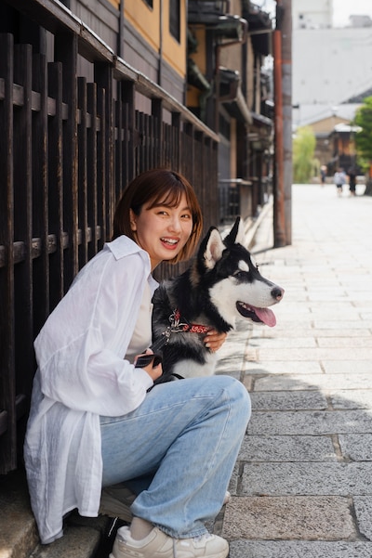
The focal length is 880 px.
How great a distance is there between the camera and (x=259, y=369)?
6899 mm

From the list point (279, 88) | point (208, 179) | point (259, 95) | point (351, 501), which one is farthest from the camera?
point (259, 95)

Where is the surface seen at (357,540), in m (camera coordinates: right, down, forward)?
(0.70, 1.07, 3.59)

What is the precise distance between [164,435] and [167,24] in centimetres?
1218

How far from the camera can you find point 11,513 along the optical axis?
10.8 ft

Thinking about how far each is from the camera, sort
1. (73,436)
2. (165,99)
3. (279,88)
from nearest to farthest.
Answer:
(73,436), (165,99), (279,88)

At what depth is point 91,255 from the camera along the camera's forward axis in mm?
4852

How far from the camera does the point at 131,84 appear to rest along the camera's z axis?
6308 mm

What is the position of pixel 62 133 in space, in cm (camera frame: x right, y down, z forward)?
(-57, -67, 409)

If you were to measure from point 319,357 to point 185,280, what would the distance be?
286cm

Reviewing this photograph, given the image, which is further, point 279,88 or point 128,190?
point 279,88

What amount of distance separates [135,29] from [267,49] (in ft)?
91.2

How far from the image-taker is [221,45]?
72.2ft

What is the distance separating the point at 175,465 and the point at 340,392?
3.09m

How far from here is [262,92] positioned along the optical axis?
43730 mm

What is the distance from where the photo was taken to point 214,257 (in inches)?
181

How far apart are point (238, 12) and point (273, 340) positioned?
74.5ft

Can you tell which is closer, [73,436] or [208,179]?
[73,436]

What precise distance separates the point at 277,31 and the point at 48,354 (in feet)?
52.6

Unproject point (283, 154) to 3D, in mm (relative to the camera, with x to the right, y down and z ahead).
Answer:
(2025, -2597, 18449)

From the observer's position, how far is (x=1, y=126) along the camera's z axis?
3190mm

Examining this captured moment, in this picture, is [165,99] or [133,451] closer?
[133,451]

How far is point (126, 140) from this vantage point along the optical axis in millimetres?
6020
